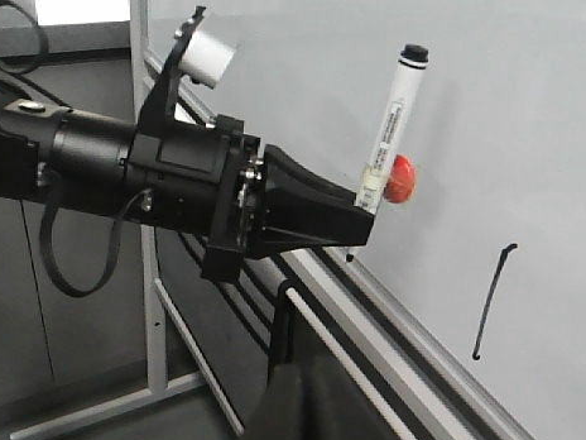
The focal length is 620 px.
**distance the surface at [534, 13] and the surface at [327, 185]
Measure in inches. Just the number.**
5.5

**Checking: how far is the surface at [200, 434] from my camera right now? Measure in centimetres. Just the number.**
130.3

